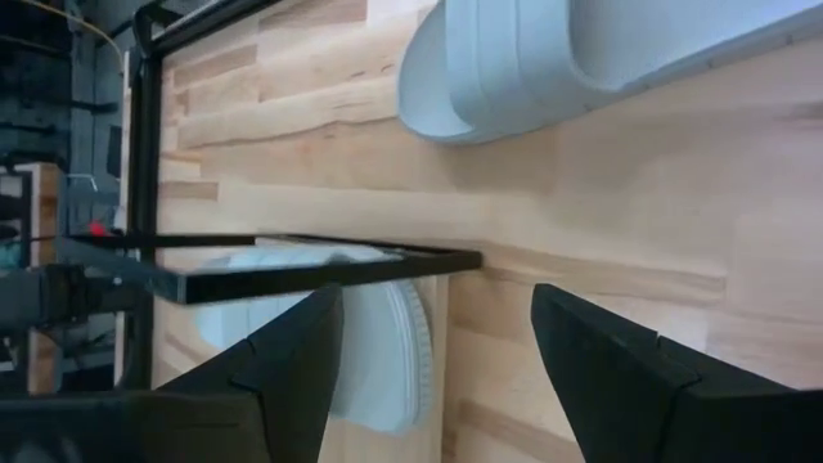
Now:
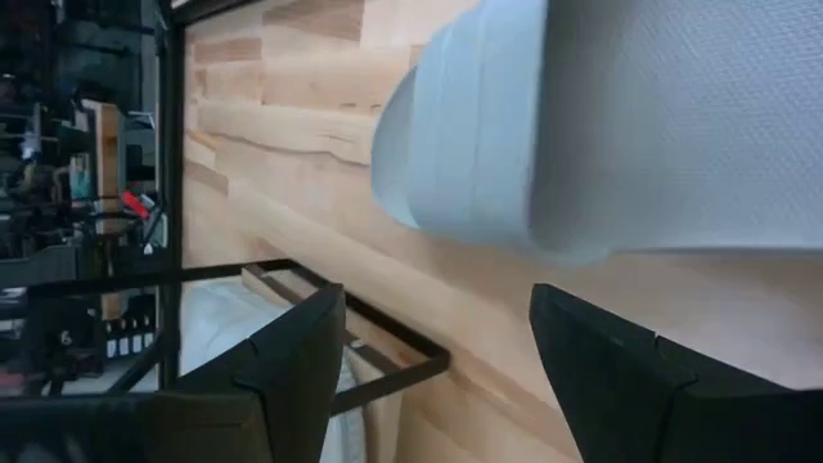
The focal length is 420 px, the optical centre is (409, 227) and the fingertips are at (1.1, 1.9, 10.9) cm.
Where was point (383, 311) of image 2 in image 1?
[406, 243]
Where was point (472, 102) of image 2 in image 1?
out of view
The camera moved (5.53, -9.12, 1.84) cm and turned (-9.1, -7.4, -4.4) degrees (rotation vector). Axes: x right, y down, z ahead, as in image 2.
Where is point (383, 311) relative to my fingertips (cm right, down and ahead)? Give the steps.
Match in image 1: (406, 243)
Lens distortion: small
Without the rotation = (406, 243) rotated by (9.1, 7.4, 4.4) degrees = (462, 178)
Disparity in y = 178 - 311 = -133 px
Pixels from centre = 178 - 227 = -49 px
Depth = (focal length · move down - pixels from centre · move ahead) / disparity = (420 · (-9.12) - (-49) · 1.84) / (-133) = (-3830.4 - (-90.16)) / (-133) = -3740.24 / (-133) = 28.1 cm
Right of the camera = (x - centre x) · depth / focal length = (383 - 409) · 28.1 / 420 = -1.7 cm
Down from the camera = (y - centre y) · depth / focal length = (311 - 227) · 28.1 / 420 = 5.6 cm
From the fingertips = (right, down, depth) - fingertips = (-1.7, 5.6, 28.1) - (1.1, 1.9, 10.9) = (-2.8, 3.7, 17.2) cm
Between the fingers? no
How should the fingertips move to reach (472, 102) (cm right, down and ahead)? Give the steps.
Match in image 1: out of view, so can't triangulate
Depth by eye ≈ 14.1 cm
Right of the camera = (x - centre x) · depth / focal length = (472 - 409) · 14.1 / 420 = 2.1 cm
Down from the camera = (y - centre y) · depth / focal length = (102 - 227) · 14.1 / 420 = -4.2 cm
From the fingertips = (right, down, depth) - fingertips = (2.1, -4.2, 14.1) - (1.1, 1.9, 10.9) = (1.0, -6.1, 3.2) cm
Between the fingers? no
